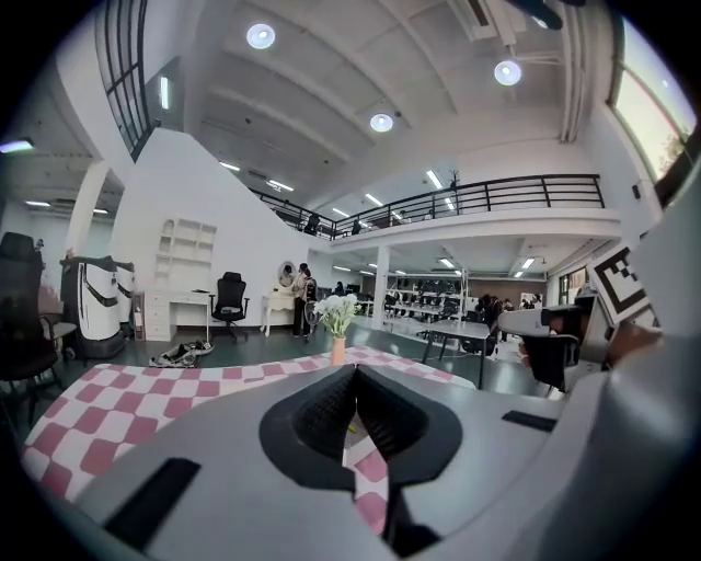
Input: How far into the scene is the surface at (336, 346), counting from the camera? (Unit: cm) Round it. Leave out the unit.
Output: 60
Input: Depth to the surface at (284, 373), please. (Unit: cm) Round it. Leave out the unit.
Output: 53
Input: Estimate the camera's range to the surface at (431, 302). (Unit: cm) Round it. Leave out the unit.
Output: 401
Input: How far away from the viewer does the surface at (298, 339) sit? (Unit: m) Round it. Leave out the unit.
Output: 3.02
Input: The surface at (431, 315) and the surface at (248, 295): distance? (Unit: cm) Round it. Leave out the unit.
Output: 415
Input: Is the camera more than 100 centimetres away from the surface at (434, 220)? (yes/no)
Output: Yes
